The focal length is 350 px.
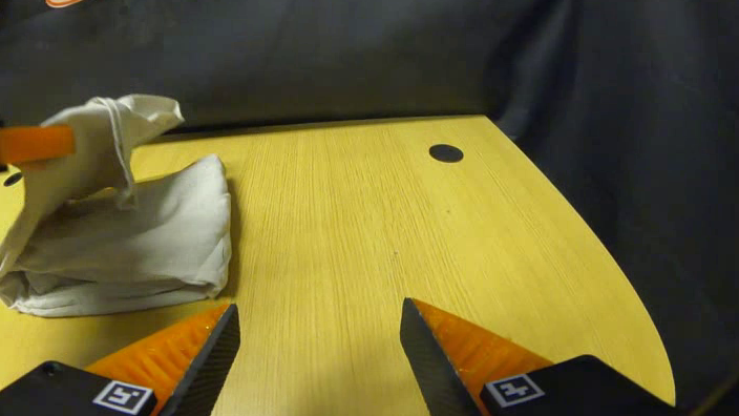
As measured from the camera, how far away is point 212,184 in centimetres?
38.6

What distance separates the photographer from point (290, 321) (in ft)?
0.963

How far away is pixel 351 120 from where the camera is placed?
1.998 feet

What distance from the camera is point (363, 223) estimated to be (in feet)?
1.330

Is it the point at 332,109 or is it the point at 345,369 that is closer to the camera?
the point at 345,369

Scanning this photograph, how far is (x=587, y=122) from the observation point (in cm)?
60.5

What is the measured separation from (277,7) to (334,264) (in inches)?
16.95

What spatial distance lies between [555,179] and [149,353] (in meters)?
0.828

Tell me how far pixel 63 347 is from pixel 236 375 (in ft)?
0.667

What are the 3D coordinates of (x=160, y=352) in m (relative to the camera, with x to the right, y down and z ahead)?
(-0.074, 0.065, 0.097)

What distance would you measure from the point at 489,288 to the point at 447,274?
0.049 m

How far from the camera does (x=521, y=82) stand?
601 mm

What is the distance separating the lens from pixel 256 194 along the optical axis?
437 mm

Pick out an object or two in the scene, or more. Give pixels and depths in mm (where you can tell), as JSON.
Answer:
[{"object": "white trousers", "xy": [117, 234]}, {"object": "yellow table", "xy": [357, 234], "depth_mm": 389}]

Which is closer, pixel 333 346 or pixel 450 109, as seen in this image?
pixel 333 346

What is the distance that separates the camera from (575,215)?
0.419 metres

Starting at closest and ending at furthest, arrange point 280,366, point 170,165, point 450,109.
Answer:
1. point 280,366
2. point 170,165
3. point 450,109

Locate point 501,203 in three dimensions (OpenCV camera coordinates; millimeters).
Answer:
(183, -3, 441)
